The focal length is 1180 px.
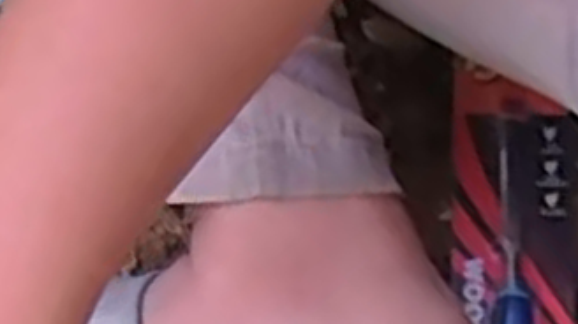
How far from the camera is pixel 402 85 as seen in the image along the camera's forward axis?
2.231ft

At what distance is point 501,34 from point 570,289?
19.1cm

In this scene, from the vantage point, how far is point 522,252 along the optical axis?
62.1 cm

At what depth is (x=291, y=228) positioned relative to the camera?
49.0 centimetres

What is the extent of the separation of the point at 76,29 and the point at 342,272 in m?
0.21

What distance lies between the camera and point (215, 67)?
0.33m

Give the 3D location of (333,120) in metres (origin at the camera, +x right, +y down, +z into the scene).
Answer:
(0.019, -0.017, 0.499)

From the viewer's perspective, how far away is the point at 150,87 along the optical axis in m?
0.32

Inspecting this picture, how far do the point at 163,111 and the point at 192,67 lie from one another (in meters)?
0.01

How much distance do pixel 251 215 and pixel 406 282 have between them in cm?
7.0

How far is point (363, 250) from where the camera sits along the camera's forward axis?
1.615 ft

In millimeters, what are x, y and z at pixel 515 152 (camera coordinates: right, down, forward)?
(122, -5, 652)

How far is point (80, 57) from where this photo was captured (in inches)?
12.31

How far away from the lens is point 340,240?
49.1 centimetres

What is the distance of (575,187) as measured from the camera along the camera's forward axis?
0.65 meters

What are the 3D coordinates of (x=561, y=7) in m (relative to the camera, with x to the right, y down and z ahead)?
(0.100, -0.057, 0.447)
